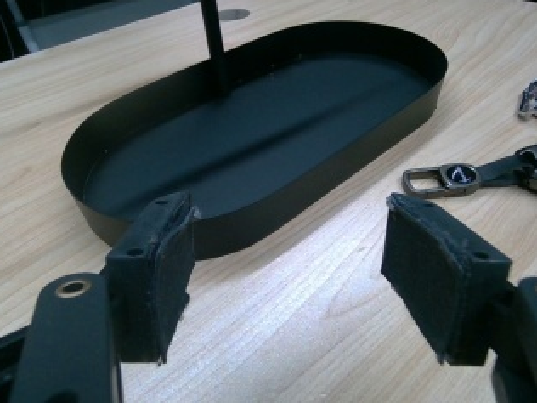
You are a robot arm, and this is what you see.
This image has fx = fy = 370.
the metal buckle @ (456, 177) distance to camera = 21.6 centimeters
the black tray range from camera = 26.2 centimeters
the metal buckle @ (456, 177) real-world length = 4.2 centimeters
